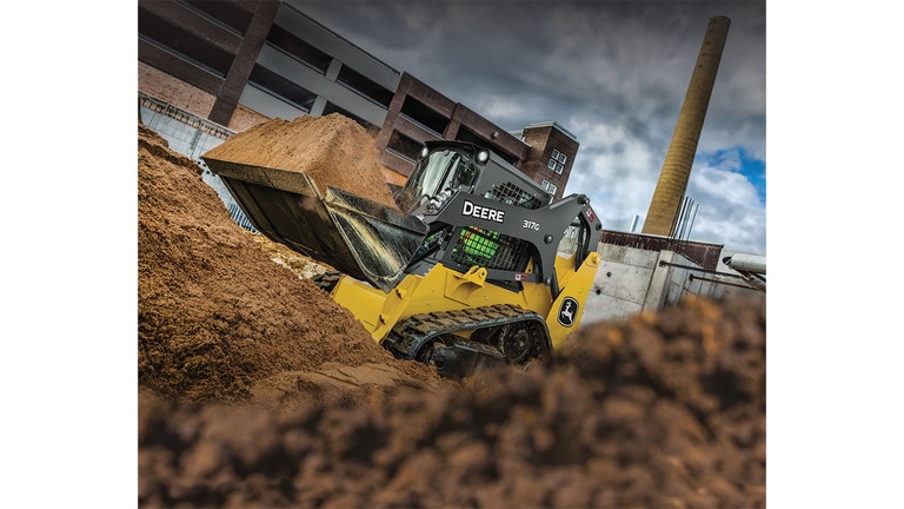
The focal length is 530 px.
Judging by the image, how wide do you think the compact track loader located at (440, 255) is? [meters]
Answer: About 1.66 m across.
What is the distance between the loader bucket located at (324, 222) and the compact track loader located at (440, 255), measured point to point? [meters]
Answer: It's about 1.04 m.
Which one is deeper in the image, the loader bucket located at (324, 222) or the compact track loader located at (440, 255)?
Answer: The compact track loader sits farther back.
